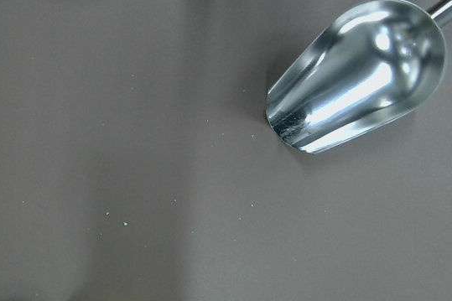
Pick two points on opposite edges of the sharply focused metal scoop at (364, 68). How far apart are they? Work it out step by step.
Actual size ≈ 9.7 cm
Edges: (341, 15), (388, 122)
Size in pixels = √((388 - 341)² + (122 - 15)²) = 117 px
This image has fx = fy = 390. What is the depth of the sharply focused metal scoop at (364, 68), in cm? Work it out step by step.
Depth = focal length · actual size / size in pixels = 390 · 9.7 / 117 = 32.3 cm
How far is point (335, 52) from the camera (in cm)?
32.7
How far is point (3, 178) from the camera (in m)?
0.376
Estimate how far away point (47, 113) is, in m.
0.375
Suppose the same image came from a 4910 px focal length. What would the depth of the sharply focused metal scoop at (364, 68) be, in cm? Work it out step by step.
Depth = focal length · actual size / size in pixels = 4910 · 9.7 / 117 = 407.1 cm
